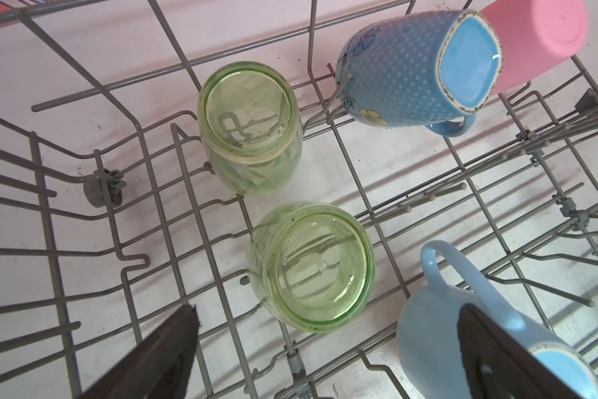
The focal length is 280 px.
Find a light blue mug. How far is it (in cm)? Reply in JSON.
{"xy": [420, 64], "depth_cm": 16.1}
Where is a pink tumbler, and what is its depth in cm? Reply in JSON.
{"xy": [538, 18], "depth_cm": 20.5}
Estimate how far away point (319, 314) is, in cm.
14.7
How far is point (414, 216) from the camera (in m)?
0.30
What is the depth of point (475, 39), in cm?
16.3
